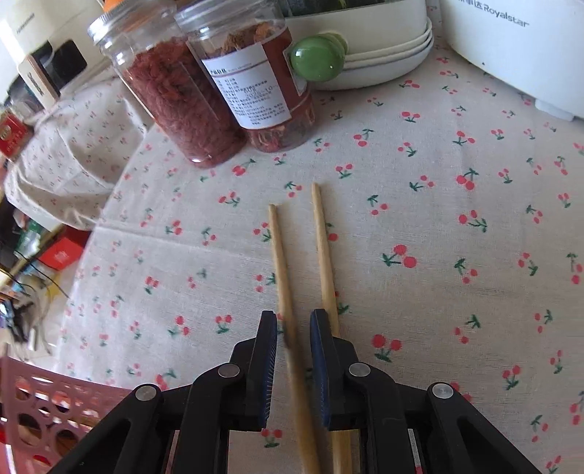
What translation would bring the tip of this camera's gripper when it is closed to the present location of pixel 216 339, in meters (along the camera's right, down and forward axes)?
(-0.043, 0.015, 0.009)

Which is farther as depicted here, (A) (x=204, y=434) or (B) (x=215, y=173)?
(B) (x=215, y=173)

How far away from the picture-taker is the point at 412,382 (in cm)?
10.0

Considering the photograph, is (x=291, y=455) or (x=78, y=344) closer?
(x=291, y=455)

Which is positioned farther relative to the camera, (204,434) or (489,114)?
(489,114)

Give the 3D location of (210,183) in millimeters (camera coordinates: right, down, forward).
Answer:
(-63, -47, 195)

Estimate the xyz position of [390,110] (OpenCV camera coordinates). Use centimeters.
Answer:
(7.3, -10.1, 17.5)

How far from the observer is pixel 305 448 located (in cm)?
9.6

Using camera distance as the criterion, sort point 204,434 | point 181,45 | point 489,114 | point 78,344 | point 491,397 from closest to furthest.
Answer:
point 204,434 → point 491,397 → point 181,45 → point 489,114 → point 78,344

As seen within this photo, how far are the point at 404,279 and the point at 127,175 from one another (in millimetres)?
285

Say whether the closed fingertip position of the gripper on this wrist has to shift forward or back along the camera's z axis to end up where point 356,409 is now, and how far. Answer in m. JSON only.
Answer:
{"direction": "back", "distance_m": 0.063}

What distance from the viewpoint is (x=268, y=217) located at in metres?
0.163

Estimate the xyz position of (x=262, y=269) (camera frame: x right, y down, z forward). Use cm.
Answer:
(-1.7, 1.4, 14.9)

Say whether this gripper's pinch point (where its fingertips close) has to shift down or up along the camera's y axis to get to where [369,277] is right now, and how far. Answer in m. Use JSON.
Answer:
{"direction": "up", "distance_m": 0.021}

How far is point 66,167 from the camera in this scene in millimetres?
371

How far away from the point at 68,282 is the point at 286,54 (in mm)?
1050

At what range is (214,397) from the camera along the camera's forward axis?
0.216 feet

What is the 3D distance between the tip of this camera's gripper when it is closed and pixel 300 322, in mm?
3

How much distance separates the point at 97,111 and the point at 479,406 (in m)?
0.548

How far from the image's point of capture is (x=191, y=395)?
65mm

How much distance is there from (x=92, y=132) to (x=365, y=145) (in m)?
0.447

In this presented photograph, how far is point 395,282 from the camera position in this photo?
12.3 centimetres

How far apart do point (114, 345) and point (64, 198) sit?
48.3 centimetres

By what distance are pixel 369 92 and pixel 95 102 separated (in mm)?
417

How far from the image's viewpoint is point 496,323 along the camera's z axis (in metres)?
0.097

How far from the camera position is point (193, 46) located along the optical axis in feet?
0.395

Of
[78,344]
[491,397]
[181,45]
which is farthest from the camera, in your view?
[78,344]
